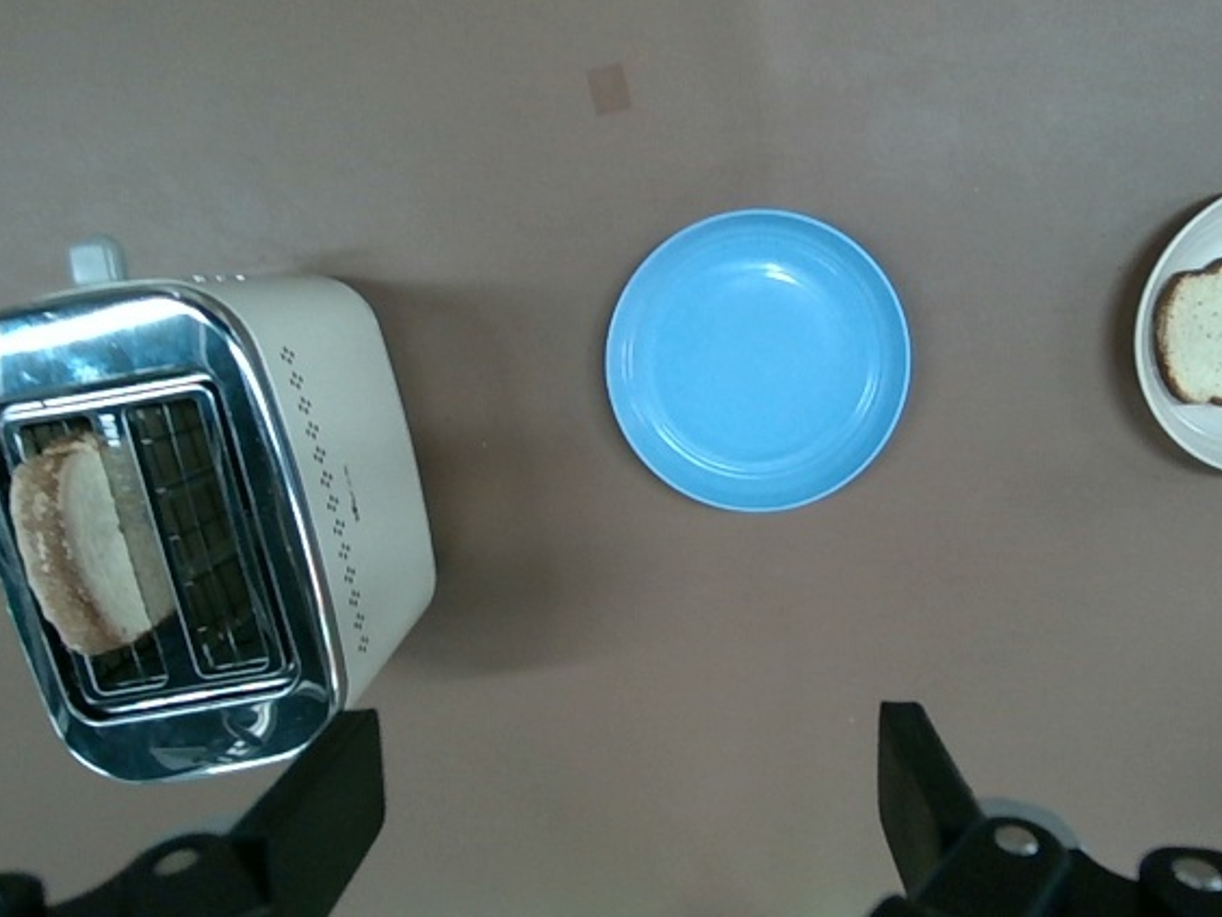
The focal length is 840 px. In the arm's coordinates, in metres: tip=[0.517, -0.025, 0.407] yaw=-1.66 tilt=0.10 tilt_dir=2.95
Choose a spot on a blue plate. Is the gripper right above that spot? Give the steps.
Blue plate: at (757, 343)
Spot straight below the gripper: (679, 386)
Offset right in the picture ≈ 0.052 m
Offset up in the picture ≈ 0.027 m
Picture right, in the arm's axes = (cos(yaw), sin(yaw)) = (cos(-1.66), sin(-1.66)) = (-0.089, -0.996)
Picture up, in the arm's axes = (-sin(yaw), cos(yaw)) = (0.996, -0.089)
Move = offset right × picture right + offset up × picture up = 0.052 × (-0.089, -0.996) + 0.027 × (0.996, -0.089) = (0.022, -0.054) m
Goal = tip + move = (0.517, -0.025) + (0.022, -0.054) = (0.539, -0.079) m
Distance to move = √(0.022² + (-0.054)²) = 0.058 m
Lined up (within 0.02 m)? 0.058 ≥ 0.02, so no
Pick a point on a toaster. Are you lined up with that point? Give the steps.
Toaster: at (245, 395)
Spot straight below the gripper: (679, 386)
Offset right in the picture ≈ -0.199 m
Offset up in the picture ≈ 0.028 m
Picture right, in the arm's axes = (cos(yaw), sin(yaw)) = (cos(-1.66), sin(-1.66)) = (-0.089, -0.996)
Picture up, in the arm's axes = (-sin(yaw), cos(yaw)) = (0.996, -0.089)
Move = offset right × picture right + offset up × picture up = -0.199 × (-0.089, -0.996) + 0.028 × (0.996, -0.089) = (0.046, 0.196) m
Goal = tip + move = (0.517, -0.025) + (0.046, 0.196) = (0.563, 0.171) m
Distance to move = √(0.046² + 0.196²) = 0.201 m
Lined up (within 0.02 m)? 0.201 ≥ 0.02, so no
